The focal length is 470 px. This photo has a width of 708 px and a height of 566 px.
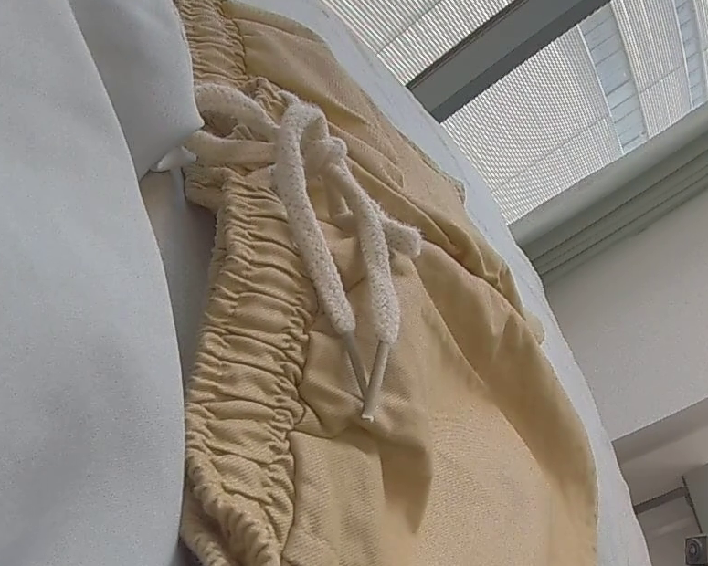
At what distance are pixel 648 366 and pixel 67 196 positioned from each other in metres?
2.236

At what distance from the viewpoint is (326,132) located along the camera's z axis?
0.497ft

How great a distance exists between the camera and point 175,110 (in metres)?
0.110

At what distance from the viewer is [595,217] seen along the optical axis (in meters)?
1.903

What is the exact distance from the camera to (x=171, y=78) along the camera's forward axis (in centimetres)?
10.9

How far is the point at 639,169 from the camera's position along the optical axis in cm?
176.4

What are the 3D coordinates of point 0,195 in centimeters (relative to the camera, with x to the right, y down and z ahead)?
(-4.6, -1.3, 5.2)

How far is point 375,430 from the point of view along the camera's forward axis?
0.124 m

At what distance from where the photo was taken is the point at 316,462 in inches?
4.13

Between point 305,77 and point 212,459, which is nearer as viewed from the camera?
point 212,459

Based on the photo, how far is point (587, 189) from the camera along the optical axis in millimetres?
1818

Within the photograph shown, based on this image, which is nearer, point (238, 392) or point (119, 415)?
point (119, 415)

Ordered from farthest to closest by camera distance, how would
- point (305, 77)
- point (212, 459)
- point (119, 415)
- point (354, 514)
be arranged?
point (305, 77) > point (354, 514) > point (212, 459) > point (119, 415)

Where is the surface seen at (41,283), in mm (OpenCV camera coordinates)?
(-40, -1, 53)

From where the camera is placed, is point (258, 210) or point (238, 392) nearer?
point (238, 392)

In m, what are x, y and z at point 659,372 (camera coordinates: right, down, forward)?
(1.277, 0.322, 1.846)

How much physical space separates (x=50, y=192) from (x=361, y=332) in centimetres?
8.3

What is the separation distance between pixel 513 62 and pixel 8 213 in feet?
5.253

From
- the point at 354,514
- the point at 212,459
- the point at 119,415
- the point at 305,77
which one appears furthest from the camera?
the point at 305,77

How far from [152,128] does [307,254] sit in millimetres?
49

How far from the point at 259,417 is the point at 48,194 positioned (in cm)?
6.3

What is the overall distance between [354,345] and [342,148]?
0.214 feet

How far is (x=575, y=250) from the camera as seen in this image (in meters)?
2.029
